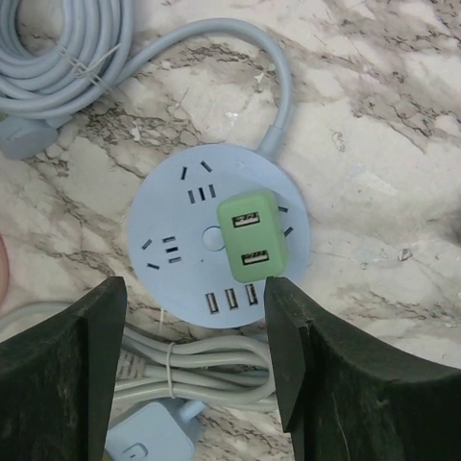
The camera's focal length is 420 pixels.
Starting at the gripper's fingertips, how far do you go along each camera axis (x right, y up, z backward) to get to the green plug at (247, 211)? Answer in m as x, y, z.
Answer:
(0.021, 0.028, -0.041)
